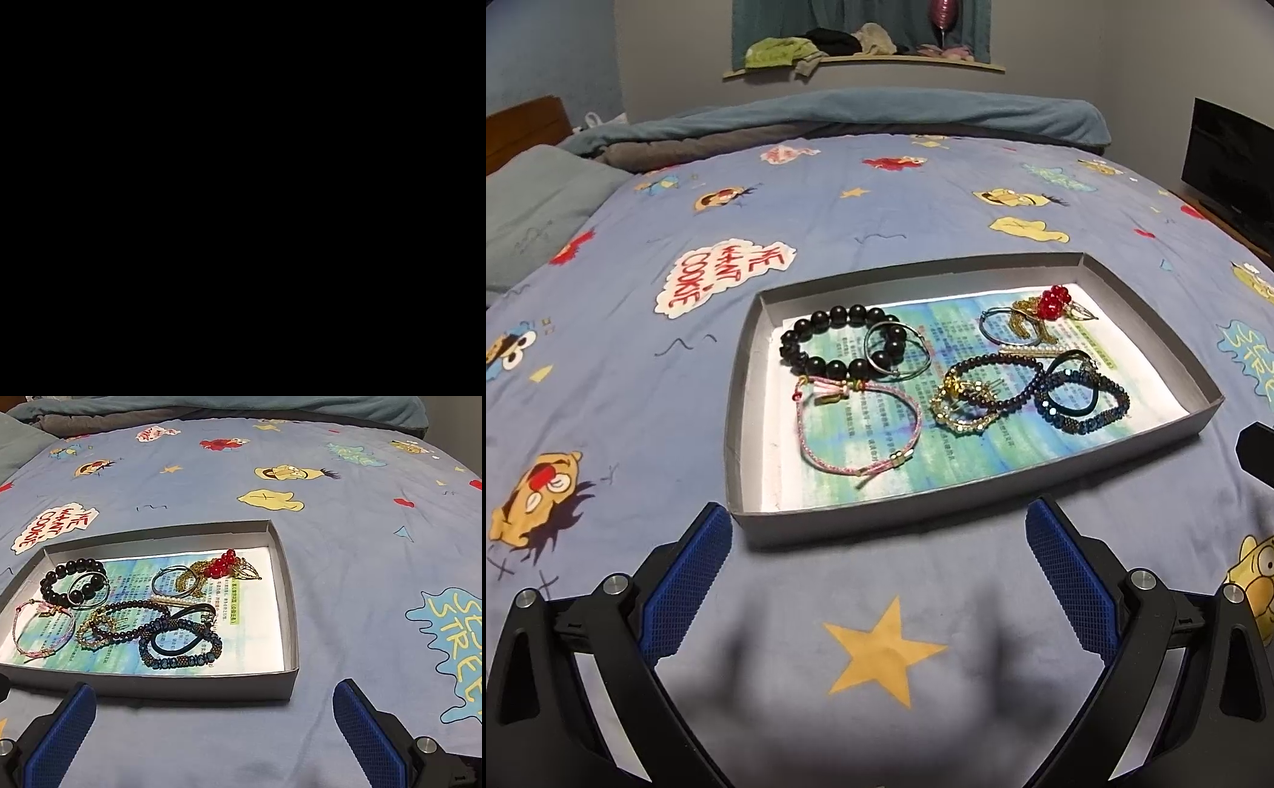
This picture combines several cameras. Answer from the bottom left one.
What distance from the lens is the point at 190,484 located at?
505mm

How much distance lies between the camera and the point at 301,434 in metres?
0.779

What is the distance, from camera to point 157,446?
0.728 m

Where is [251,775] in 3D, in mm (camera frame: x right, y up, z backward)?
(9, -110, -154)

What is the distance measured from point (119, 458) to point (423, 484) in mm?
730

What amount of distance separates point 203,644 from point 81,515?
361 millimetres

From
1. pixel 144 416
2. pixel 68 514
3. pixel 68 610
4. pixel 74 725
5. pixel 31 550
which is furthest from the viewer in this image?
pixel 144 416

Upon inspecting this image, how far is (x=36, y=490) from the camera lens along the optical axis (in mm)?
571

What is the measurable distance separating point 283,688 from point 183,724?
0.070 metres

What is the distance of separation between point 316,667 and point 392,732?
0.144m

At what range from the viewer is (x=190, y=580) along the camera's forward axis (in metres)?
0.300

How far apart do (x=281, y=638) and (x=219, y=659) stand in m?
0.051

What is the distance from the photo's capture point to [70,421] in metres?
0.965

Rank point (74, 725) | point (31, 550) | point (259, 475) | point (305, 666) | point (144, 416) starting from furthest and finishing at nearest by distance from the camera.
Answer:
point (144, 416)
point (259, 475)
point (31, 550)
point (305, 666)
point (74, 725)

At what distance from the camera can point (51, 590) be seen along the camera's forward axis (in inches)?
11.24

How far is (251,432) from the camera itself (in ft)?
2.648

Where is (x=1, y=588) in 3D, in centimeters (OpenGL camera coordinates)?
(-32.4, 0.8, -30.8)

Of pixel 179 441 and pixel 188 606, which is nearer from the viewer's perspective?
pixel 188 606

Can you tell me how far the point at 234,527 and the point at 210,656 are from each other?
0.155 m

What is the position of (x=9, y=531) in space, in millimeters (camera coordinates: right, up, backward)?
(-431, 120, -426)

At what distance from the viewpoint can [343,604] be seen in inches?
10.34

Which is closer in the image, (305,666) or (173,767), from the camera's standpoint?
(173,767)
